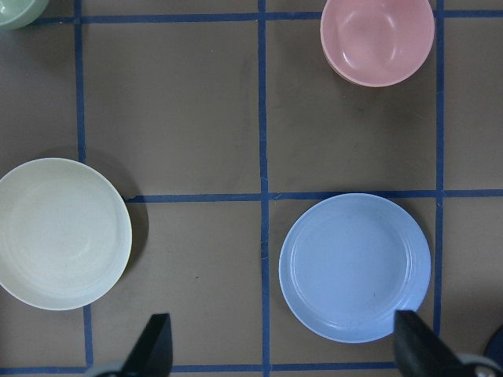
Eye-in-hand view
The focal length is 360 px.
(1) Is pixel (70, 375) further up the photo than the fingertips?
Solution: No.
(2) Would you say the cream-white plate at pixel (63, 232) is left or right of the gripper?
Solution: Left.
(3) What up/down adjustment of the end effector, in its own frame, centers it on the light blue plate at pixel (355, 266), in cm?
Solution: 8.0 cm down.
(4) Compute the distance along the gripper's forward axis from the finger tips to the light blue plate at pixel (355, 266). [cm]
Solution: 33.2 cm.
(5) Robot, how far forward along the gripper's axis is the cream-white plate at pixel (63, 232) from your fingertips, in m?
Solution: 0.332 m.
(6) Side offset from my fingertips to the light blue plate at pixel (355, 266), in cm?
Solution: 12.7 cm right.
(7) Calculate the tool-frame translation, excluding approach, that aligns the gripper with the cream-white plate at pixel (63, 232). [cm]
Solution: 27.1 cm left, 3.3 cm down.
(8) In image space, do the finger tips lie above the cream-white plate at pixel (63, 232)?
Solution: No.
